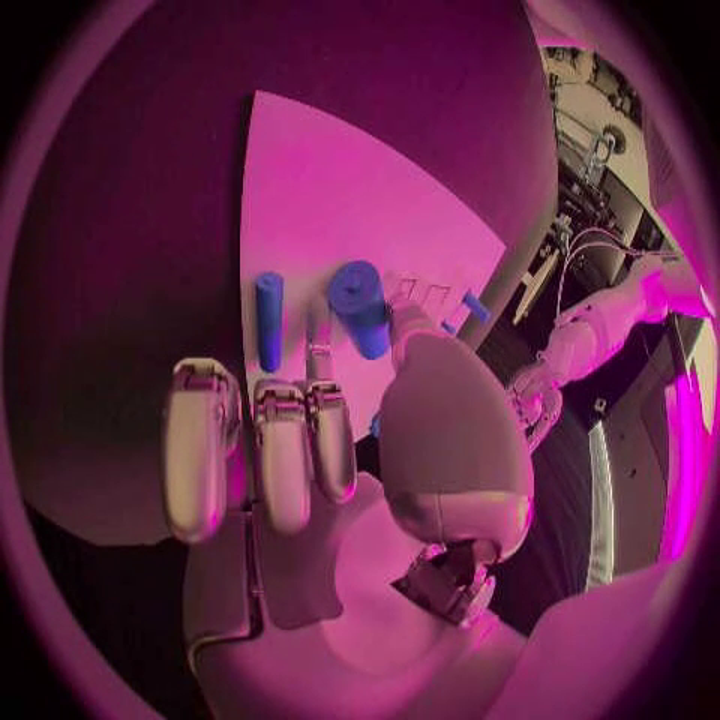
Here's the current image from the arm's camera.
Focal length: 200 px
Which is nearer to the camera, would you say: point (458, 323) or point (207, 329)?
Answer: Point (207, 329)
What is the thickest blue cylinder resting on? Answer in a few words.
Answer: On the pink-looking board
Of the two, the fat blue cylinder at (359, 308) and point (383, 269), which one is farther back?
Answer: Point (383, 269)
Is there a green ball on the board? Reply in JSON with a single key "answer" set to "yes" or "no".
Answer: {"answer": "no"}
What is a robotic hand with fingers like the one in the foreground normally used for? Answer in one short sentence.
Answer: It is used for gripping and handling objects.
